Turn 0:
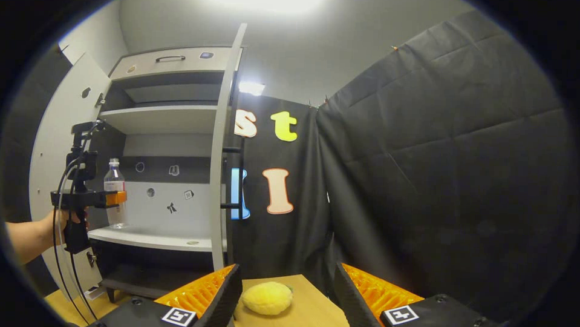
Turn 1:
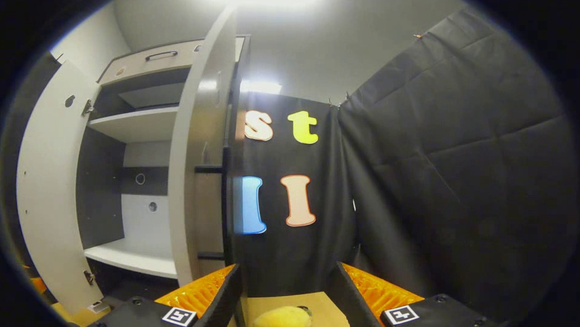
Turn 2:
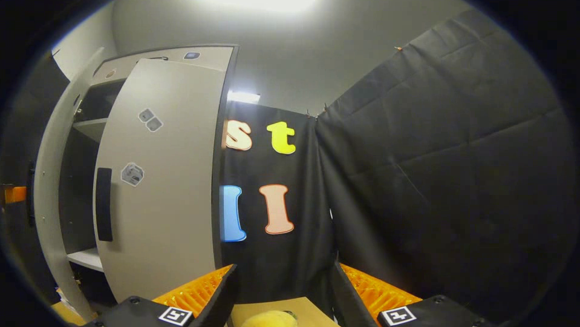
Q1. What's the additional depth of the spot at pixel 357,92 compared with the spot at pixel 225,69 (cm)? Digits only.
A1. 49.3

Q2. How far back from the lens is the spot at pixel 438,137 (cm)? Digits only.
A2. 50.2

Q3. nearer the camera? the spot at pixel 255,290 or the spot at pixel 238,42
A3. spot at pixel 255,290

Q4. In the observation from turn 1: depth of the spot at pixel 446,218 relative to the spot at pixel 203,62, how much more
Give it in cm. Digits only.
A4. 29.7

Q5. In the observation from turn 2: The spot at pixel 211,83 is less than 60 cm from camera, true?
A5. yes

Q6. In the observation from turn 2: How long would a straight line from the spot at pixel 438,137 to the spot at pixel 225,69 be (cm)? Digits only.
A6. 69.3

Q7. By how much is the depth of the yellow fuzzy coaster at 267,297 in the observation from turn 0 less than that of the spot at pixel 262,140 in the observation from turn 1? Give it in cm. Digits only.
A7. 58.1

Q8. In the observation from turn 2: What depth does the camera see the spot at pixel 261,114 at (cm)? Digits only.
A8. 127.5

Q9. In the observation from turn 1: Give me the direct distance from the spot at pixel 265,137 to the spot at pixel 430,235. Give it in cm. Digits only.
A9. 98.4

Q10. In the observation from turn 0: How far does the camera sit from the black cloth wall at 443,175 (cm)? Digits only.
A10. 49.9

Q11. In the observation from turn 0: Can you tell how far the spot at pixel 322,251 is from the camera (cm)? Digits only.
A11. 107.6

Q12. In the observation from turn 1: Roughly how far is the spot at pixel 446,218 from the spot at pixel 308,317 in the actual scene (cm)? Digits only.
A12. 59.1

